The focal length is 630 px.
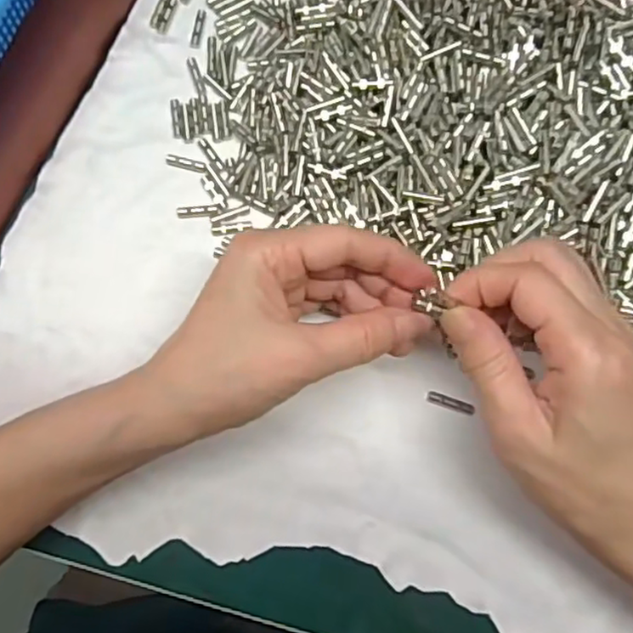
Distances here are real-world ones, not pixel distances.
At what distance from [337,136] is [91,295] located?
144mm

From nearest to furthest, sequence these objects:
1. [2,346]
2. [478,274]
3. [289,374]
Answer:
[289,374], [478,274], [2,346]

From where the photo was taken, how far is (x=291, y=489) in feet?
0.963

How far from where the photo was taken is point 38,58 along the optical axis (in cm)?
28.7

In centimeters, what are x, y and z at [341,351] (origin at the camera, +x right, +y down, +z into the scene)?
(0.7, 1.2, 23.5)

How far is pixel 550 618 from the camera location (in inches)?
11.90

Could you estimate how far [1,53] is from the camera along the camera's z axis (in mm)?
270

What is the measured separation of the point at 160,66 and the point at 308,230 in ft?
0.488

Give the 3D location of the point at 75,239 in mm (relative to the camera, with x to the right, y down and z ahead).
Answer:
(-123, -40, 299)

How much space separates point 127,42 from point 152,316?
0.491 feet

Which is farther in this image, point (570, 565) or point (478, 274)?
point (570, 565)

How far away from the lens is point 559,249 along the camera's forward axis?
0.861 feet

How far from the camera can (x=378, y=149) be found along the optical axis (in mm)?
305

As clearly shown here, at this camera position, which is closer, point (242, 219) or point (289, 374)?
point (289, 374)

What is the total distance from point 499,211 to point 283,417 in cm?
13.9

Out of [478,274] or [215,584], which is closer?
[478,274]

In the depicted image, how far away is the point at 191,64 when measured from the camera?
0.314 m

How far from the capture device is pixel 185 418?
8.79 inches

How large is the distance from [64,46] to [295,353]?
0.204m

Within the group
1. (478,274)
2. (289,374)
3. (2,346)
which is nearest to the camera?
(289,374)

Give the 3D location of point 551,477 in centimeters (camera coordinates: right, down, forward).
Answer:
(8.0, 5.6, 24.7)

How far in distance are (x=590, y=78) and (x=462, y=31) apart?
0.063 meters

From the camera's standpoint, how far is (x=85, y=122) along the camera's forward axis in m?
0.306
